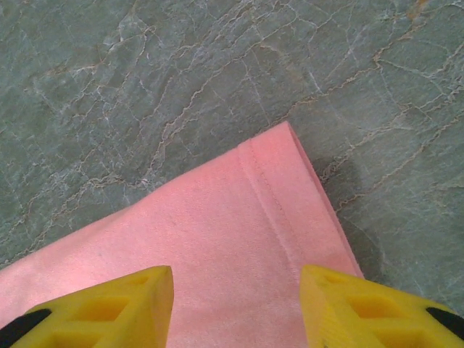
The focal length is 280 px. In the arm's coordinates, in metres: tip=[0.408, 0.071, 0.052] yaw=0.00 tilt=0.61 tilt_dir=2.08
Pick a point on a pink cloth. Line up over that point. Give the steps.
Pink cloth: pixel (237, 225)
Spot straight below the gripper: (253, 262)
Offset right in the picture ~ -0.006 m
Offset up in the picture ~ 0.015 m
Picture right, in the arm's axes = (cos(yaw), sin(yaw)) = (cos(0.00), sin(0.00)) = (1.000, 0.000)
Picture up, in the arm's axes = (-sin(yaw), cos(yaw)) = (0.000, 1.000)
Move = offset right * picture right + offset up * picture up = -0.006 * (1.000, 0.000) + 0.015 * (0.000, 1.000) = (-0.006, 0.015) m
New position = tip + move = (0.408, 0.071) + (-0.006, 0.015) = (0.402, 0.086) m
Length of the move = sqrt((-0.006)**2 + 0.015**2) = 0.016 m
Lined up already (within 0.02 m)? 0.016 < 0.02, so yes
